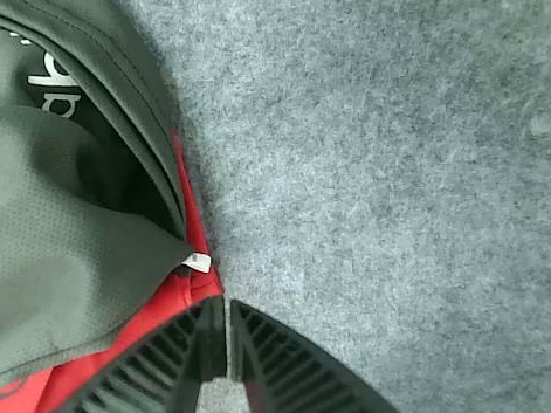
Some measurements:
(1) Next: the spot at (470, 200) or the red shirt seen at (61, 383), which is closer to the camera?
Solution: the red shirt seen at (61, 383)
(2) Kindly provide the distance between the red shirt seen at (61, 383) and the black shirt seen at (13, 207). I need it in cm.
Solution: ~5.7 cm
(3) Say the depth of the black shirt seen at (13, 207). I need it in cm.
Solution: ~14.8 cm
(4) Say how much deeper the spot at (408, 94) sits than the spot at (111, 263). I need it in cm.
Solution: ~5.2 cm
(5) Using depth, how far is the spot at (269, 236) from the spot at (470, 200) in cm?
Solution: ~8.4 cm
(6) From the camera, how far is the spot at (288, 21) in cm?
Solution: ~21.0 cm
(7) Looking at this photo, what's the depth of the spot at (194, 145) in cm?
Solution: ~22.0 cm
